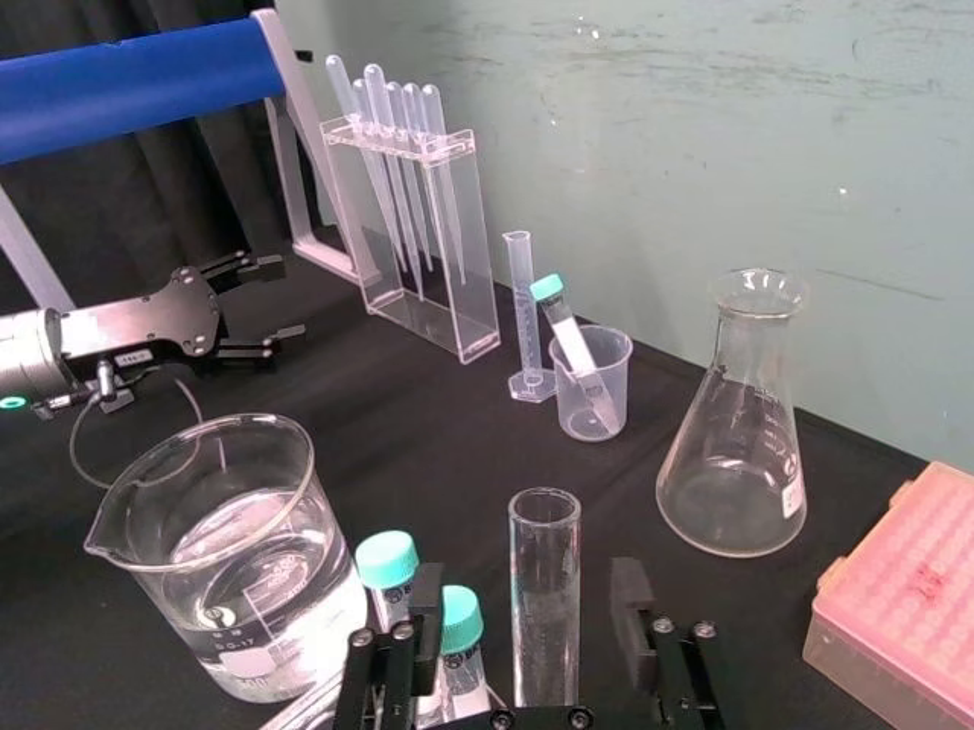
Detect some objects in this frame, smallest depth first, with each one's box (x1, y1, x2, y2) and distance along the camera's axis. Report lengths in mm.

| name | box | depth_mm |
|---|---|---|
| teal-capped vial | [355, 531, 419, 631] | 212 |
| pink pipette tip box | [804, 462, 974, 730] | 245 |
| glass beaker | [85, 414, 367, 703] | 305 |
| glass beaker | [656, 269, 807, 558] | 324 |
| plastic test tube | [530, 274, 621, 433] | 404 |
| small plastic beaker | [549, 325, 633, 441] | 418 |
| plastic test tube | [422, 84, 466, 284] | 440 |
| plastic test tube | [364, 64, 425, 301] | 474 |
| plastic test tube | [502, 231, 555, 403] | 488 |
| clear acrylic tube rack | [320, 116, 499, 363] | 509 |

